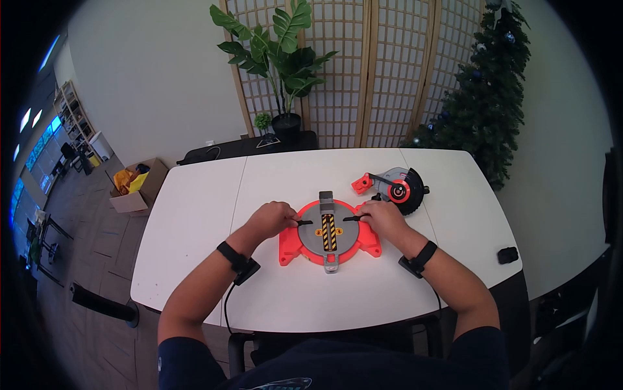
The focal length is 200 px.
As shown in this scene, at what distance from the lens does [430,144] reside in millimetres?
1054

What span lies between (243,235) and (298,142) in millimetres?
988

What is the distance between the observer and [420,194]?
0.486m

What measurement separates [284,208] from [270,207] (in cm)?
3.2

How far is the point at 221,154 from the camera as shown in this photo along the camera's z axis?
121.1 centimetres

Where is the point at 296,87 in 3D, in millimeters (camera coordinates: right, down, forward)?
(-100, -580, 923)

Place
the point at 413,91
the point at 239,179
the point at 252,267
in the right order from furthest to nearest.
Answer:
the point at 413,91 > the point at 239,179 > the point at 252,267

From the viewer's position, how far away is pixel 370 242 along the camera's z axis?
47.2 centimetres

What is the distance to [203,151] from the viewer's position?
1.270m

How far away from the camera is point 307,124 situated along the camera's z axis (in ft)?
4.282

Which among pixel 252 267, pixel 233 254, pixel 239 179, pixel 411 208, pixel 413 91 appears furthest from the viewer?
pixel 413 91

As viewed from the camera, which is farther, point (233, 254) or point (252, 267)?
point (252, 267)

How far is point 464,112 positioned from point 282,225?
0.982 m

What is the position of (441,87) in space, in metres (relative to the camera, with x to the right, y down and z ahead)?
(0.887, -0.785, 1.035)

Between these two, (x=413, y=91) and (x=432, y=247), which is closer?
(x=432, y=247)

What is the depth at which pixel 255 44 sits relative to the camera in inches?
30.08

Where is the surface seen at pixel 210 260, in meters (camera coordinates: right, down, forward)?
(-0.196, 0.114, 0.319)

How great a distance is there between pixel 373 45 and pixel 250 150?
1.002 metres

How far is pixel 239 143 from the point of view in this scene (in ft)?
4.182

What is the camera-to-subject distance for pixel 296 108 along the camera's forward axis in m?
1.216

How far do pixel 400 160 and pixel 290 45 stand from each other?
0.725 m

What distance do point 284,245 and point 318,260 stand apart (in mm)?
90
